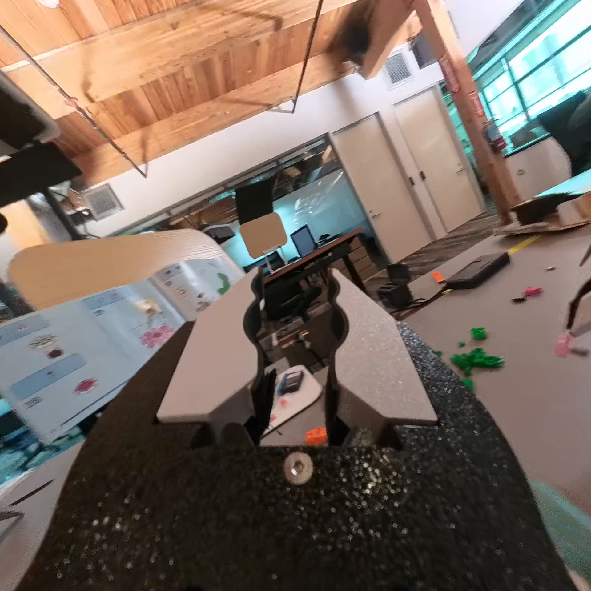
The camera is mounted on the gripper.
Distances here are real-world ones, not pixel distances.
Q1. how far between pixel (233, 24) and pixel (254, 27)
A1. Best guess: 0.7 feet.

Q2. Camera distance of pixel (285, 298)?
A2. Its depth is about 8.4 feet.

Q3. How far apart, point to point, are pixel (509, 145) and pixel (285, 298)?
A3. Around 18.4 feet.

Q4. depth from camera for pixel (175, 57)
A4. 7.7 feet.

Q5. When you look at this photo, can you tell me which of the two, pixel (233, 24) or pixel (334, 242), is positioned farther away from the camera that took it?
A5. Probably pixel (233, 24).

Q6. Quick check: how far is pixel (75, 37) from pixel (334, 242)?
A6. I'd say 9.4 feet.

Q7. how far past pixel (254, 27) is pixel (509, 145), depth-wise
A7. 7.6 feet, approximately.

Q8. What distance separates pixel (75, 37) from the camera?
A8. 7.0 feet, roughly.

